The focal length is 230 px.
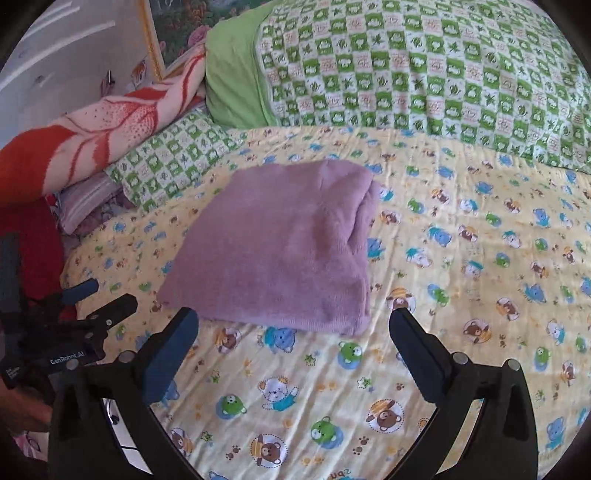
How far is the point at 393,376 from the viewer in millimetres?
161

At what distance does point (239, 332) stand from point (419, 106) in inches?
20.83

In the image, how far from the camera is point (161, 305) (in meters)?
0.27

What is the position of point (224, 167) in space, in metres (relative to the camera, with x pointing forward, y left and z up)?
(0.541, 0.178, 0.195)

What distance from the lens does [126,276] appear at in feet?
1.10

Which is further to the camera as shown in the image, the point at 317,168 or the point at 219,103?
the point at 219,103

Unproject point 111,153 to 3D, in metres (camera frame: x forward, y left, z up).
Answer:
(0.416, 0.478, 0.237)

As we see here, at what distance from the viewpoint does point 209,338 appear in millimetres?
221

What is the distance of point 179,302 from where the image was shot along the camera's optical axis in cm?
23.3

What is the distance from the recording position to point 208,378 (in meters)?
0.18

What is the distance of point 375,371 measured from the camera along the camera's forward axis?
169mm

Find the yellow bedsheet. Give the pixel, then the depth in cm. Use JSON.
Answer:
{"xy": [481, 259], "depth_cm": 22.0}

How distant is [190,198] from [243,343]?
416 millimetres

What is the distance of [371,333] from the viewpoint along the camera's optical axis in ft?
0.65

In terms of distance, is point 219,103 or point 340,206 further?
point 219,103

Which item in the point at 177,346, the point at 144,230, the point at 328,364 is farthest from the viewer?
the point at 144,230

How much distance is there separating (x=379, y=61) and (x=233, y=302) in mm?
519

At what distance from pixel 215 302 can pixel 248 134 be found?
55.5 centimetres
